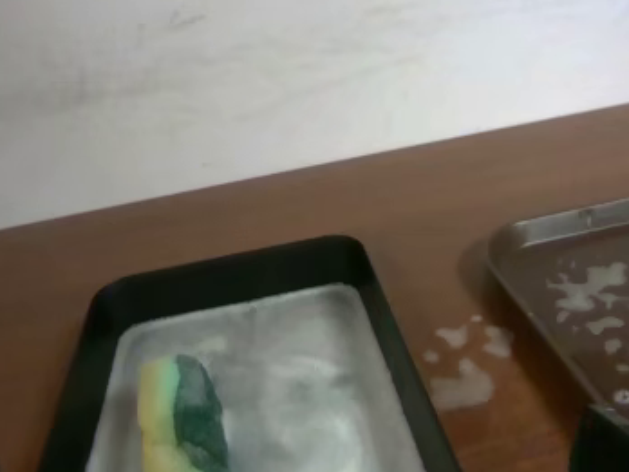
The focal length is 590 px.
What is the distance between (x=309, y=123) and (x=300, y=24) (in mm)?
100

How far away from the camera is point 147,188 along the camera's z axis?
618mm

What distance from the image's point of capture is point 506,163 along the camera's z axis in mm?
564

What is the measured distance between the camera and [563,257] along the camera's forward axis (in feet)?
1.371

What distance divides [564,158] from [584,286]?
8.19 inches

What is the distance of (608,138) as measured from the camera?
1.907 feet

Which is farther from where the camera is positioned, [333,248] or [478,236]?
[478,236]

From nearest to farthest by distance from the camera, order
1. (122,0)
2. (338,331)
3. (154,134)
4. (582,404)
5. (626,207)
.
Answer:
(582,404) → (338,331) → (626,207) → (122,0) → (154,134)

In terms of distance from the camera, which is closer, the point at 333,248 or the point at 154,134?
the point at 333,248

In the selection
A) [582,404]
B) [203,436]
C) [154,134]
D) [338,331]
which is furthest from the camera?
[154,134]

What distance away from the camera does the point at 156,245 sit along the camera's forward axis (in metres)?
0.528

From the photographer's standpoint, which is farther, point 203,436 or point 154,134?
point 154,134

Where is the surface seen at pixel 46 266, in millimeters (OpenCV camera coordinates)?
(-246, 28, 524)

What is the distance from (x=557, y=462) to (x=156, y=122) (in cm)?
46.6

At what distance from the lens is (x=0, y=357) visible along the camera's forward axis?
1.370 ft

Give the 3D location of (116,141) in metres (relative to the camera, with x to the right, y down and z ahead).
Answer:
(-0.202, -0.096, 0.589)

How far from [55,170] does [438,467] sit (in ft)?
1.611

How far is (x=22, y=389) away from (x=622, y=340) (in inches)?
14.78

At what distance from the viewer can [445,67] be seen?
60.3 centimetres

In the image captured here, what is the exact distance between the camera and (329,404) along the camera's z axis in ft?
1.073

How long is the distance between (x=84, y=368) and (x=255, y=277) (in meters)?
0.131

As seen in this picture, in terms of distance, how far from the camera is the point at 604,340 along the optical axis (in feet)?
1.126

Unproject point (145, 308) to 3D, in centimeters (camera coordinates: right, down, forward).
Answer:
(-12.1, 5.1, 41.4)
